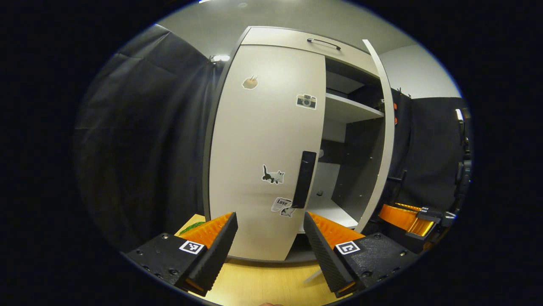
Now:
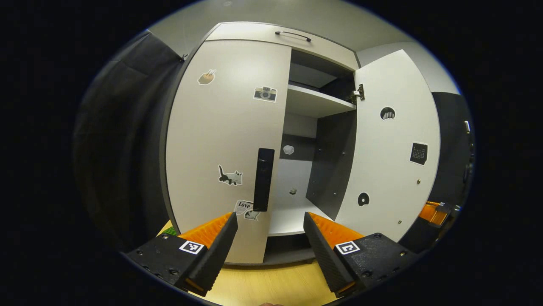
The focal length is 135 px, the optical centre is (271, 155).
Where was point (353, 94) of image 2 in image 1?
[381, 102]
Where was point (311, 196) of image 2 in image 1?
[336, 198]
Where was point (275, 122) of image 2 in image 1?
[316, 128]
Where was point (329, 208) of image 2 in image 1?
[353, 209]
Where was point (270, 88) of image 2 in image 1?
[311, 96]
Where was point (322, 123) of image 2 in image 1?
[350, 128]
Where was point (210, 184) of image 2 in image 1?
[253, 182]
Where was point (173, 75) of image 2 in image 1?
[202, 76]
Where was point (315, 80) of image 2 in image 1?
[344, 86]
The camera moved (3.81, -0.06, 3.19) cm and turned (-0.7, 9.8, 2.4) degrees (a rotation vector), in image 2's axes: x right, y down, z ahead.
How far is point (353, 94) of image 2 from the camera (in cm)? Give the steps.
Same point in image 1: (381, 102)
Lens distortion: too large to triangulate
Estimated depth: about 32.6 cm
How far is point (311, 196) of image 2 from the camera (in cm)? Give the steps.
Same point in image 1: (336, 198)
Lens distortion: too large to triangulate
Estimated depth: about 59.5 cm
